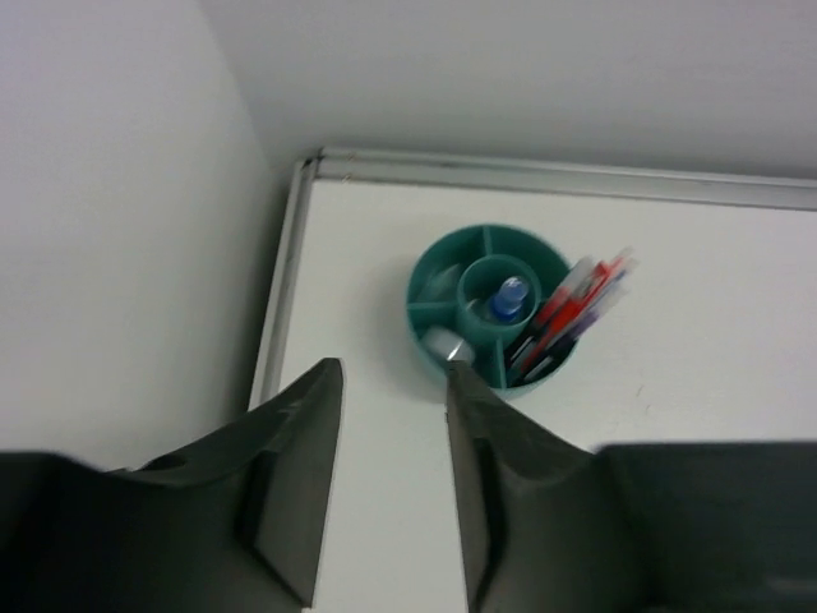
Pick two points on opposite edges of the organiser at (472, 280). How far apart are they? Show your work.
True size ≈ 10.7 cm
Edge pixels: (408, 315), (540, 307)
Size in the image = √((540 − 408)² + (315 − 307)²) = 132 px
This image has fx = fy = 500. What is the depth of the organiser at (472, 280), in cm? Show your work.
Depth = focal length × true size ÷ size in the image = 500 × 10.7 ÷ 132 = 40.5 cm
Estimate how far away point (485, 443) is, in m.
0.083
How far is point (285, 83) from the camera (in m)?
0.537
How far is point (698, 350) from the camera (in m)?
0.491
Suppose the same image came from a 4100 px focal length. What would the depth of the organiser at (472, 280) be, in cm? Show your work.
Depth = focal length × true size ÷ size in the image = 4100 × 10.7 ÷ 132 = 332.3 cm
